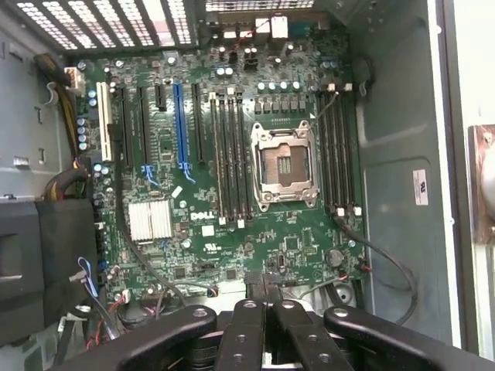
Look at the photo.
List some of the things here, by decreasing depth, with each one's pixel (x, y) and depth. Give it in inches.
black cable: [356, 284]; 15.0 in
black cable: [331, 290]; 14.8 in
silver CPU socket: [285, 167]; 14.0 in
green computer motherboard: [237, 158]; 13.9 in
black cable: [128, 324]; 13.5 in
black cable: [364, 86]; 13.4 in
black cable: [115, 132]; 12.8 in
black cable: [85, 325]; 12.1 in
black cable: [63, 342]; 11.2 in
black cable: [75, 311]; 11.1 in
black cable: [63, 180]; 10.8 in
black cable: [46, 62]; 10.8 in
black cable: [407, 273]; 10.7 in
black cable: [113, 331]; 9.6 in

